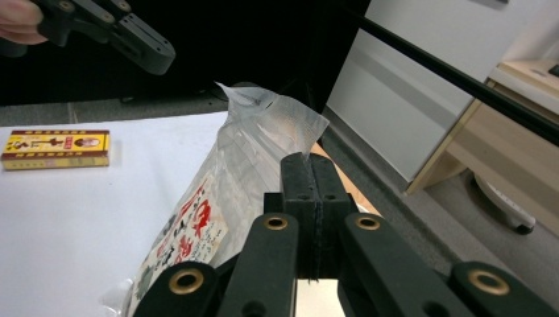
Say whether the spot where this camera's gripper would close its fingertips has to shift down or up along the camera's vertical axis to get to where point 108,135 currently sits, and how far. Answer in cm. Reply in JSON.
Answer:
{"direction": "up", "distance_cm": 4.2}

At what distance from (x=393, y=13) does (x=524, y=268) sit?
1.33m

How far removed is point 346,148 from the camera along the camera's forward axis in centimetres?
172.7

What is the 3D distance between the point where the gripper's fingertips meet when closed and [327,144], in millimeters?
1632

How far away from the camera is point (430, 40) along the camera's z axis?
1.24m

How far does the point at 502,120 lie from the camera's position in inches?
44.40

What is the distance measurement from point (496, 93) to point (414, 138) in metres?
0.56

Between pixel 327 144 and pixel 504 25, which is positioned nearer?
pixel 504 25

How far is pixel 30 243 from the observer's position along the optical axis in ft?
1.05

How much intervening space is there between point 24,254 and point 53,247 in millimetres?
25

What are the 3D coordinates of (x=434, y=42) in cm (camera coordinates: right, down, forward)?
(67.3, -49.9, 123.4)

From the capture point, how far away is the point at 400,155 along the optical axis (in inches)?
60.09

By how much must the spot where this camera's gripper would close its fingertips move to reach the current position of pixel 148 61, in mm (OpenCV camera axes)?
(-107, -79, 101)

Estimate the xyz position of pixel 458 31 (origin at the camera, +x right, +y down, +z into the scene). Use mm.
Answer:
(722, -512, 1145)

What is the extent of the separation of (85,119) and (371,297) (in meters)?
1.68

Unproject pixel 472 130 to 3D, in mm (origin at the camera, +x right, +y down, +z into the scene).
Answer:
(835, -121, 1228)

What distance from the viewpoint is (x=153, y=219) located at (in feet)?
1.25

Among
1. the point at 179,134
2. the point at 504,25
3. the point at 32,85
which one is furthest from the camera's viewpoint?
the point at 32,85

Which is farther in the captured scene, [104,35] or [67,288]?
[67,288]

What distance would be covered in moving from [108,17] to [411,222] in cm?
146.5

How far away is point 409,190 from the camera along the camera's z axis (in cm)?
151.0

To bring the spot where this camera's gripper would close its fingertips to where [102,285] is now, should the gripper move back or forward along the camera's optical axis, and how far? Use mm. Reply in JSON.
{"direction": "forward", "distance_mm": 194}

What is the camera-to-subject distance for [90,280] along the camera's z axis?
1.008 ft

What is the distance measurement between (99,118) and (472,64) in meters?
1.72

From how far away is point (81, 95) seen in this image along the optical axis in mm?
1420

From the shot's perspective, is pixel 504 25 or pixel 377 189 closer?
pixel 504 25

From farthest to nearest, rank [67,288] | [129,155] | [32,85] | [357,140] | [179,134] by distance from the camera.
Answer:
[357,140] → [32,85] → [179,134] → [129,155] → [67,288]
